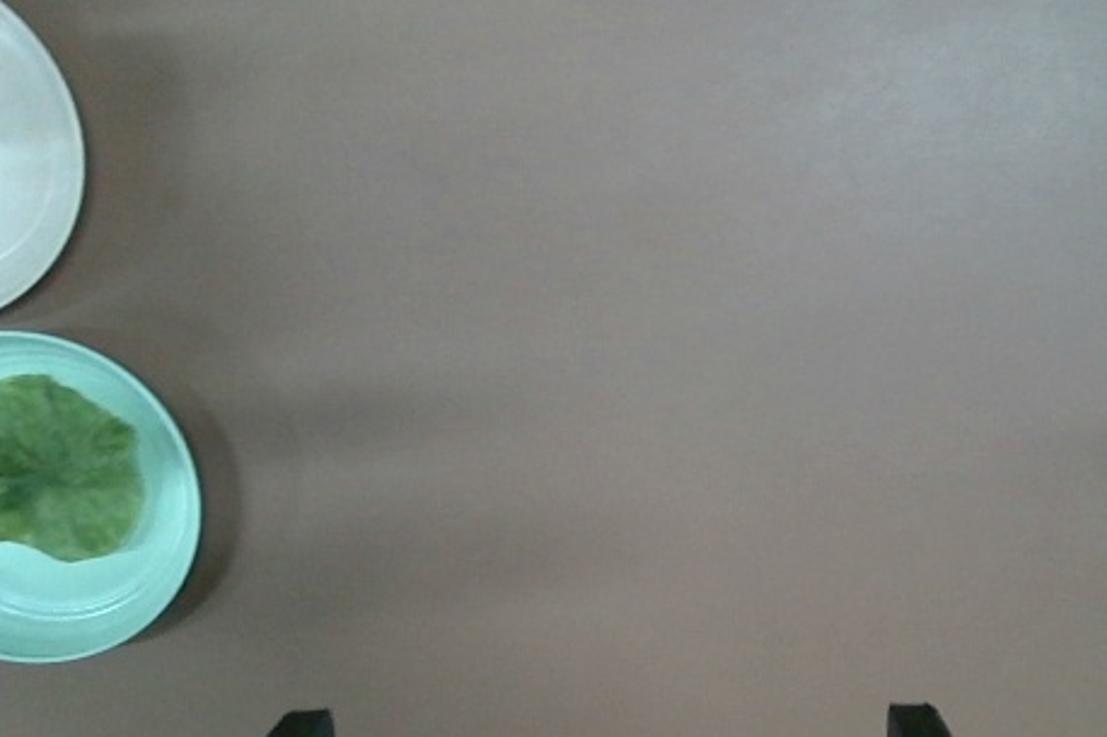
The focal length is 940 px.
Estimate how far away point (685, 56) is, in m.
0.532
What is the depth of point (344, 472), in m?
0.561
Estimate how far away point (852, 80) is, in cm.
53.7
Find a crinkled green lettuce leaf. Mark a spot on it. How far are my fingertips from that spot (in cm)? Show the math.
Where the fingertips would meet: at (613, 716), depth ≈ 16.4 cm
Crinkled green lettuce leaf: at (44, 474), depth ≈ 54.1 cm
Ahead = object depth - fingertip depth = 54.1 - 16.4 = 37.7 cm
Right of the fingertips ≈ -35.7 cm
Down from the fingertips ≈ -0.2 cm
Straight-line distance = sqrt(ahead^2 + right^2 + down^2) = sqrt(37.7^2 + (-35.7)^2 + (-0.2)^2) = 51.9 cm
